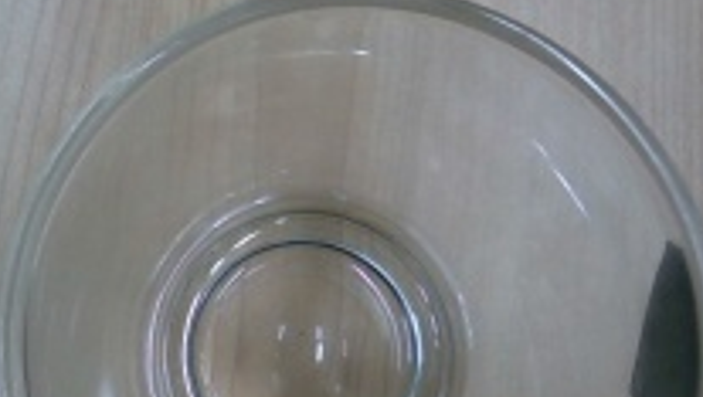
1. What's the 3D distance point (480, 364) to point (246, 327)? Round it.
2 in
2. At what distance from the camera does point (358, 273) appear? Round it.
6 in
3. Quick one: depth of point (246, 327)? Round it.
6 in
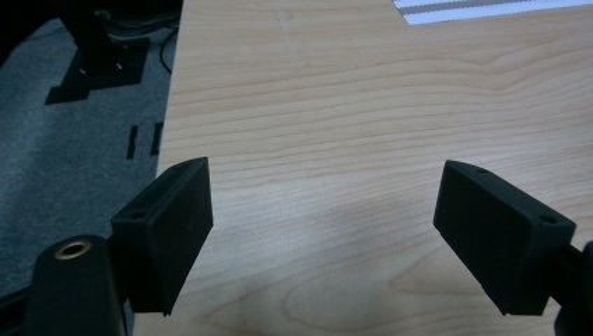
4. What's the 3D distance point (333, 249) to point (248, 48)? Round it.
6 in
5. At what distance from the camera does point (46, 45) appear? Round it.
55 in
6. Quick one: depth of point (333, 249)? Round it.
5 in
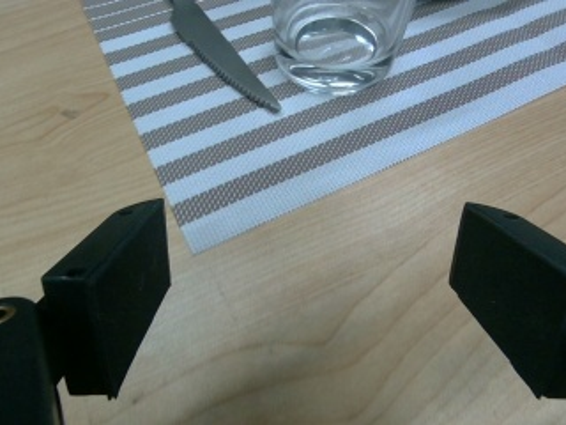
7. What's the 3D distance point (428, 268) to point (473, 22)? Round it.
6 in
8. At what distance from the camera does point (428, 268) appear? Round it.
6 in
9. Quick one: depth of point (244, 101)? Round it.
8 in
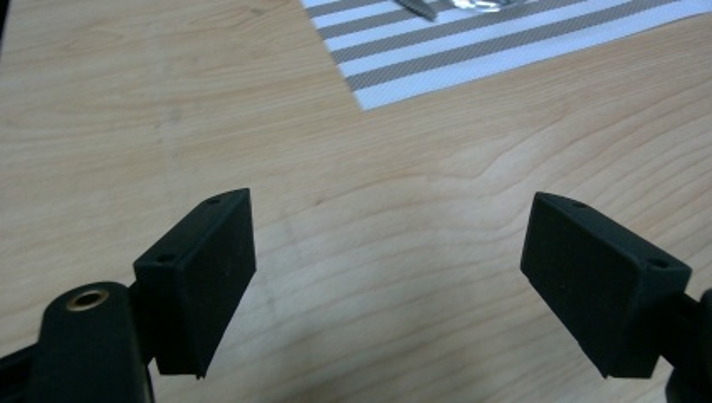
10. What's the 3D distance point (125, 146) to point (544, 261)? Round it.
7 in
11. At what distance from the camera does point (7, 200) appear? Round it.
6 in
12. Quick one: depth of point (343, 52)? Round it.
8 in
